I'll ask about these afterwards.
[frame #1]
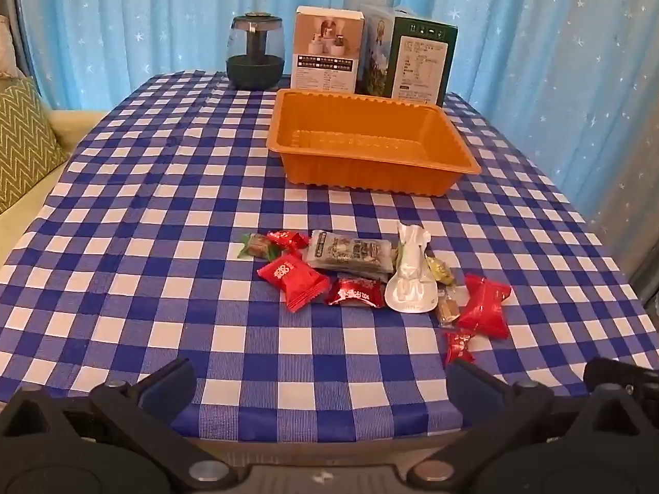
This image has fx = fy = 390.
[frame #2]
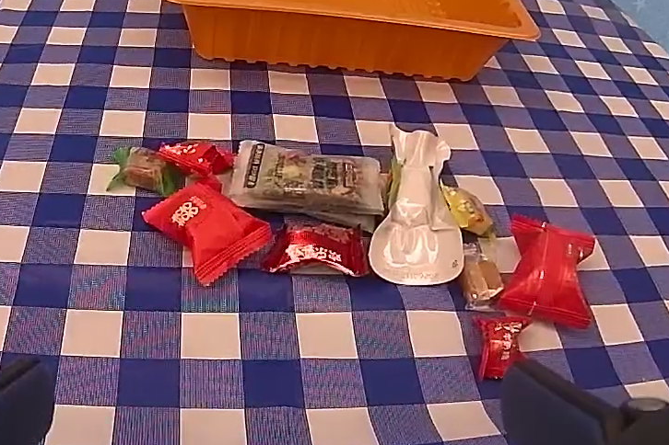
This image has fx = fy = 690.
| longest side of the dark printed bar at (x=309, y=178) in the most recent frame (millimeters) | 89 |
